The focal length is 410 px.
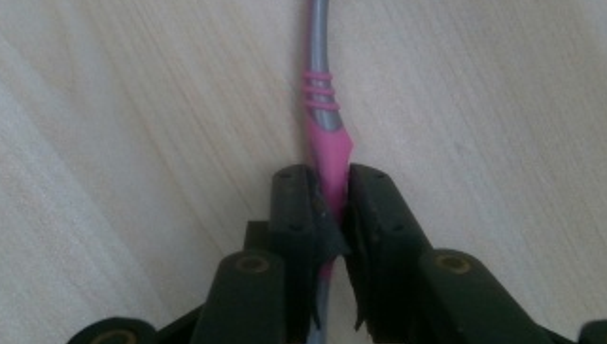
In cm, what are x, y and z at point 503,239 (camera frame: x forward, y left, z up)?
(12.4, -5.9, -2.0)

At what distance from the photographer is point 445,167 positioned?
11.9 centimetres

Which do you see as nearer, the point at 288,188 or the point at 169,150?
the point at 288,188

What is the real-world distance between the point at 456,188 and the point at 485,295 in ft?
0.20

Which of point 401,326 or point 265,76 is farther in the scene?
point 265,76

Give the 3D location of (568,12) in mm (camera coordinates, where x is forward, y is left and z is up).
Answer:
(117, -74, 45)

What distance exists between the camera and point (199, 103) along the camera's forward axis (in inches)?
4.24

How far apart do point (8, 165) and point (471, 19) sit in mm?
130

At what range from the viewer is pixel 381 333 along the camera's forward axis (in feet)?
0.25

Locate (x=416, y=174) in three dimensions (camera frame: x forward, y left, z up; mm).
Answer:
(118, -32, -1)

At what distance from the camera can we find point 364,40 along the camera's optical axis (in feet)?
0.36

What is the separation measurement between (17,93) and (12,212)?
0.03 metres

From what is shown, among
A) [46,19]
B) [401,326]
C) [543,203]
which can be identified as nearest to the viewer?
[401,326]

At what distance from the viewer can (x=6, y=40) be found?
3.92 inches

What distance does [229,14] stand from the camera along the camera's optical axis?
0.10m

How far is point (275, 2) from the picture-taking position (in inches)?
4.19

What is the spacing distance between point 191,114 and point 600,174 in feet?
0.39

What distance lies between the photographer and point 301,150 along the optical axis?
0.337ft

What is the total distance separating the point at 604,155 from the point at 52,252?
160 millimetres

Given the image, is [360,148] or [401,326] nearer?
[401,326]

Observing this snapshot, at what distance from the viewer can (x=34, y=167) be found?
0.343 ft

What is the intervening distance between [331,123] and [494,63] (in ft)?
0.18

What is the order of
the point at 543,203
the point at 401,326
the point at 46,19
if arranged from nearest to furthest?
the point at 401,326 → the point at 46,19 → the point at 543,203
